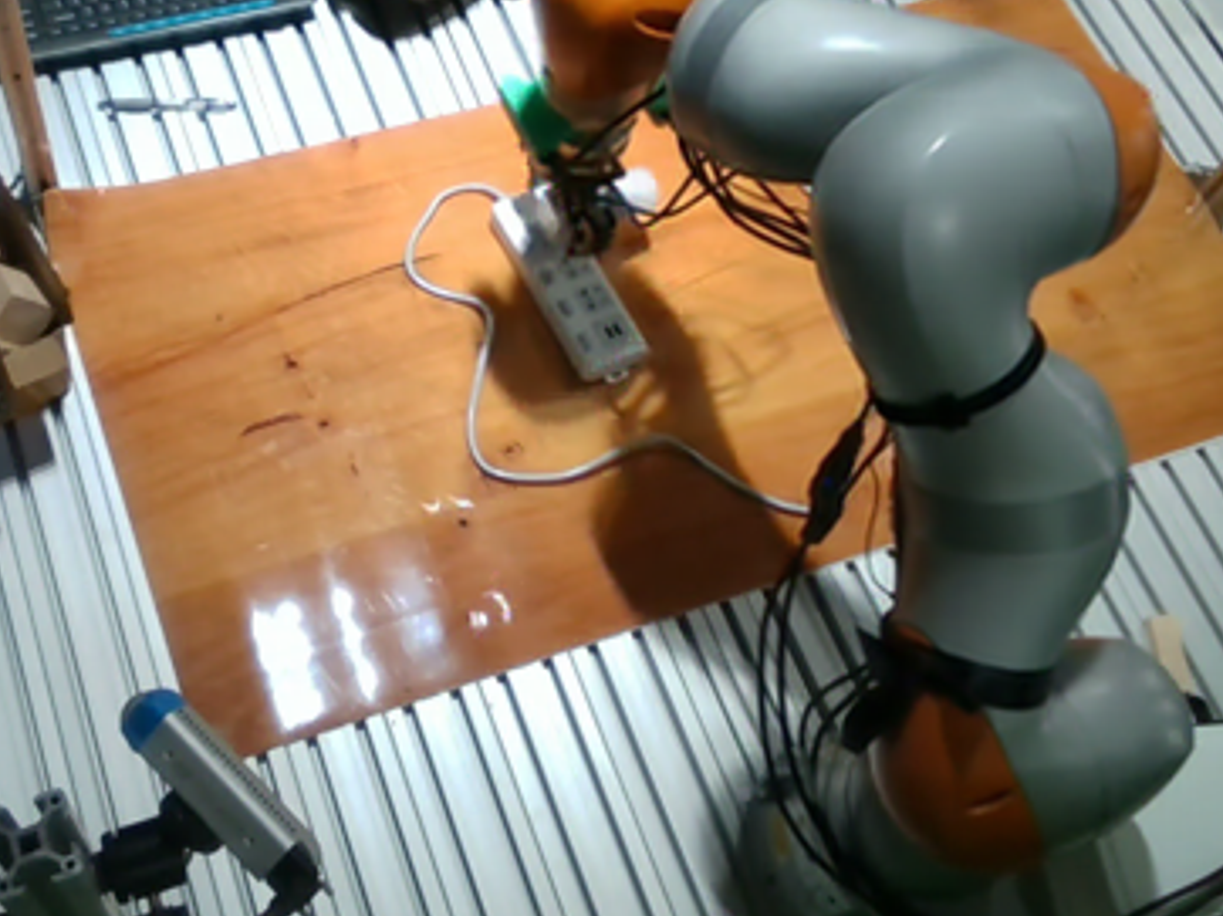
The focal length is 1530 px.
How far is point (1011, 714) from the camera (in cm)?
93.6
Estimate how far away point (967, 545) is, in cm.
92.9
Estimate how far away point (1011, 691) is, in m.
0.933
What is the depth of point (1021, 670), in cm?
93.1
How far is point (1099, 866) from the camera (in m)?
0.980
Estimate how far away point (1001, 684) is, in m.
0.933
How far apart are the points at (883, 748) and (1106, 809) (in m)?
0.139
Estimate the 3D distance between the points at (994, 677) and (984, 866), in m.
0.128
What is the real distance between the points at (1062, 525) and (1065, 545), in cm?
1.4
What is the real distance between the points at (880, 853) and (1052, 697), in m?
0.156
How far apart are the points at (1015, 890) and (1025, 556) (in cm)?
22.8
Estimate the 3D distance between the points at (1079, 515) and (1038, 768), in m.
0.162
